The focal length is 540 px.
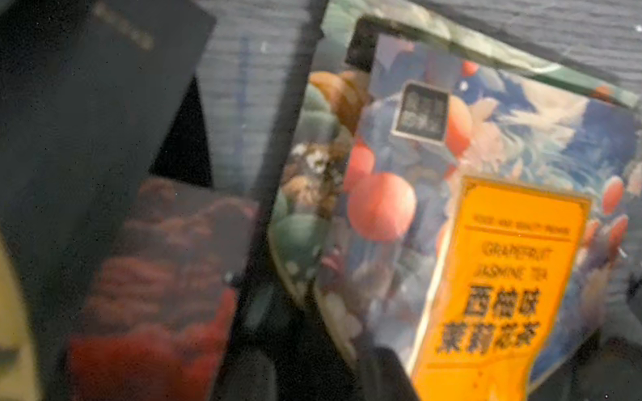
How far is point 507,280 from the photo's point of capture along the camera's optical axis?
10.8 centimetres

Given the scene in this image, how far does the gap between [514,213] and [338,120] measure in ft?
0.123

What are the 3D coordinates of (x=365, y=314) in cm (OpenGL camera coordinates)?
(0.7, -1.7, -9.8)

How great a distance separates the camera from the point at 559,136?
0.351 feet

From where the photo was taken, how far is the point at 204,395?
0.077 metres

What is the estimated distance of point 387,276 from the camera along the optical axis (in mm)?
98

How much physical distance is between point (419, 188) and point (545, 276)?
0.035 metres

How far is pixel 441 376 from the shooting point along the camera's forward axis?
107 millimetres

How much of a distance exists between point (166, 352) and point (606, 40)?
109 millimetres

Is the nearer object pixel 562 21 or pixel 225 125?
pixel 225 125

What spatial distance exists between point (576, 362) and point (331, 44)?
85 millimetres

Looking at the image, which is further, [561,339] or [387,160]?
[561,339]

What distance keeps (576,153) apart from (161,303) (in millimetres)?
83

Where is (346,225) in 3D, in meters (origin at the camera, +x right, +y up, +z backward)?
(0.004, -0.003, -0.094)

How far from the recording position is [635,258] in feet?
0.478

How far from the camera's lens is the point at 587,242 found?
11.7cm

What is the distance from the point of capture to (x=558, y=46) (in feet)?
0.379

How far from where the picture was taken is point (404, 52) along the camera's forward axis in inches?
3.59

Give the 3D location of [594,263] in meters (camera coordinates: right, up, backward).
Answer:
(0.057, -0.011, -0.120)

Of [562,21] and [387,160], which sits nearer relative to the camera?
[387,160]
